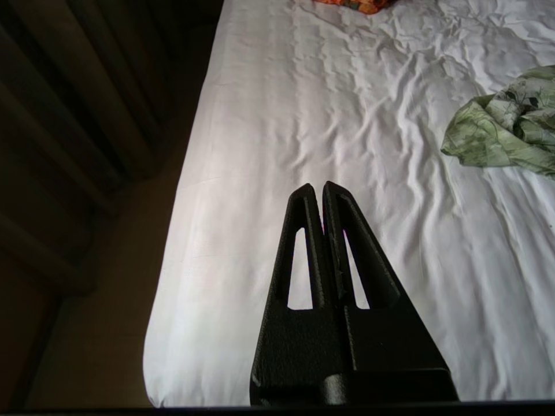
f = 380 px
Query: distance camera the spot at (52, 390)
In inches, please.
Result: 47.0 in
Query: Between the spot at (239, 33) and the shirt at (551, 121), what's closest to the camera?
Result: The shirt at (551, 121)
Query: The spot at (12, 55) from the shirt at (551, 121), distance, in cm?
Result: 112.5 cm
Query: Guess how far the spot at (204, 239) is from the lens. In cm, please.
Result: 60.8 cm
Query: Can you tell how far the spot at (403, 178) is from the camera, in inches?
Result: 24.7 in
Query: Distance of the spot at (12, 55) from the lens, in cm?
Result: 88.3 cm
